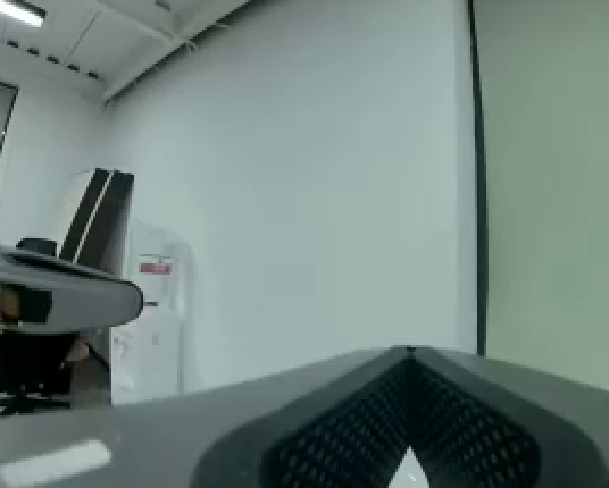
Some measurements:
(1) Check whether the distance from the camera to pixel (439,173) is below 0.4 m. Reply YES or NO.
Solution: NO
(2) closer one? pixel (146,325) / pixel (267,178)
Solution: pixel (267,178)
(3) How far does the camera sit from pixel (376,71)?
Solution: 1.21 m
